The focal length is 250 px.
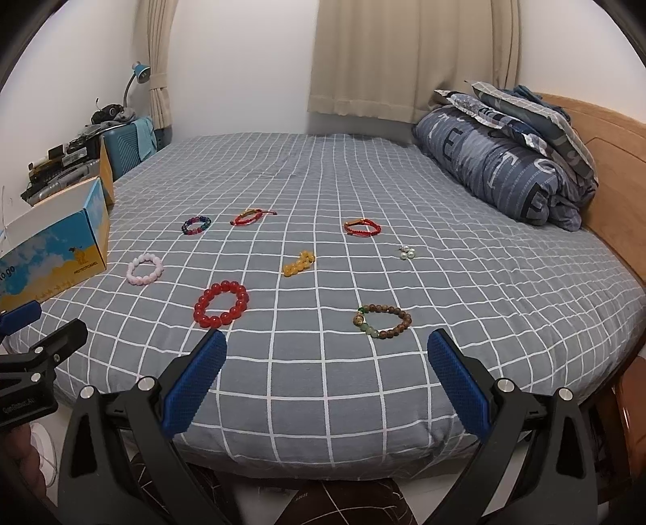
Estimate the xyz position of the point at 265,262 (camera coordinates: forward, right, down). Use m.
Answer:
(0.358, -0.096, -0.002)

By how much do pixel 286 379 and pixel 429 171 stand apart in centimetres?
104.8

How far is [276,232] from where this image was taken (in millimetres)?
429

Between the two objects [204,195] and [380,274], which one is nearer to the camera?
[380,274]

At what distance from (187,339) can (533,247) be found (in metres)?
0.700

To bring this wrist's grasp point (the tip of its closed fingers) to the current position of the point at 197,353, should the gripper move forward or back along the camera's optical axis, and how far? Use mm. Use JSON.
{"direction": "back", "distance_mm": 45}

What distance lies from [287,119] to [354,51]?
0.526m

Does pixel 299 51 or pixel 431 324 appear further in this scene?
pixel 299 51

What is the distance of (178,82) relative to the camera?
3.119ft

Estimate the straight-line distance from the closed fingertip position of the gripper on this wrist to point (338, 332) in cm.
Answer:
13.1

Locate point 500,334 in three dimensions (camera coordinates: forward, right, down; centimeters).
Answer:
(25.1, 21.4, 9.0)

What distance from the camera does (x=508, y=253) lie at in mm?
430

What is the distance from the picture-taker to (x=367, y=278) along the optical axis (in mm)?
342

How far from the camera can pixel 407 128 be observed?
3.993 feet

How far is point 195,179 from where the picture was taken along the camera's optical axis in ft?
2.381

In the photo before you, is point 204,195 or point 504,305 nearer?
point 504,305

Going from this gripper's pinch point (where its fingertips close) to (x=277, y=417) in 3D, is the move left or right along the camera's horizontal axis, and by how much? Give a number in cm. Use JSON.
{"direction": "left", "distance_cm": 4.7}

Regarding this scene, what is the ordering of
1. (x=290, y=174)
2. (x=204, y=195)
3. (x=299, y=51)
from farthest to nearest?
(x=299, y=51)
(x=290, y=174)
(x=204, y=195)

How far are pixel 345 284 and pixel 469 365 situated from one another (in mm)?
254

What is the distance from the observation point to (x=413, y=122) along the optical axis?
111.6 centimetres

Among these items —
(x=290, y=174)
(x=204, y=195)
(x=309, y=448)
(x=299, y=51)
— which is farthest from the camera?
(x=299, y=51)

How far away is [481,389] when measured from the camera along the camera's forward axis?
0.063 metres

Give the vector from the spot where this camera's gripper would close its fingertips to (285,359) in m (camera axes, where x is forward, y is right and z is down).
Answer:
(0.094, -0.044, 0.055)

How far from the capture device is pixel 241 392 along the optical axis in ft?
0.634

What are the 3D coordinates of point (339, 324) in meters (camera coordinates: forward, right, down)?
(0.266, 0.010, 0.067)

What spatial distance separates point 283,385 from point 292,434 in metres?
0.047

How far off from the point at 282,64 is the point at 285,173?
2.568 ft
